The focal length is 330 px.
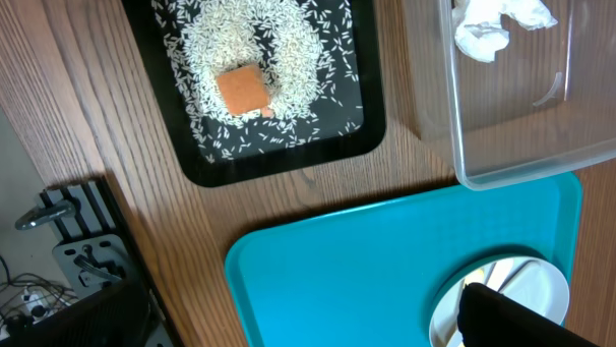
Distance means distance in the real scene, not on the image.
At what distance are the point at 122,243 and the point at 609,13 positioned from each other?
51.6cm

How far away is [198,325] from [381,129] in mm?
316

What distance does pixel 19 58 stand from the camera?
28.0 cm

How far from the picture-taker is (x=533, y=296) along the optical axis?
432 millimetres

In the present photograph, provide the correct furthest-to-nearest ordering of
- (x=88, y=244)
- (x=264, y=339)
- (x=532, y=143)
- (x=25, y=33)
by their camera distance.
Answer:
(x=264, y=339), (x=532, y=143), (x=88, y=244), (x=25, y=33)

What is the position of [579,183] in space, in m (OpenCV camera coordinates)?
(0.307, 0.011, 0.371)

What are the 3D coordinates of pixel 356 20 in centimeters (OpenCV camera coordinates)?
(4.3, -13.6, 29.5)

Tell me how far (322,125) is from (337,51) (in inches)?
2.75

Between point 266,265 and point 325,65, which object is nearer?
point 325,65

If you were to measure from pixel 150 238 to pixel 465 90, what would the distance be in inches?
14.28

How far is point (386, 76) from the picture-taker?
32.1 centimetres

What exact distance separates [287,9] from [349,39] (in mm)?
61

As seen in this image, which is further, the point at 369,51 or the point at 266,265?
the point at 266,265

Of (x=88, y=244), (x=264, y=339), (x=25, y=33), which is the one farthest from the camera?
(x=264, y=339)

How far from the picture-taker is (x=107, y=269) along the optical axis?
331 millimetres

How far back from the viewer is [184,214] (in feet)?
1.137

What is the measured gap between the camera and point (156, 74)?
28.5 centimetres

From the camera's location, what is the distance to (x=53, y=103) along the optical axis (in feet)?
0.969

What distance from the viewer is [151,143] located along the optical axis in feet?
1.043

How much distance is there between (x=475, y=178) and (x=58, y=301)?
5.170ft

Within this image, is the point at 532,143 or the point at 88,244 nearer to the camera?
the point at 88,244

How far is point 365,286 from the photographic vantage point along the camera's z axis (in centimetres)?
40.3

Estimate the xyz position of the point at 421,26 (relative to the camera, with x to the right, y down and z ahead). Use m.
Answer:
(0.098, -0.127, 0.288)
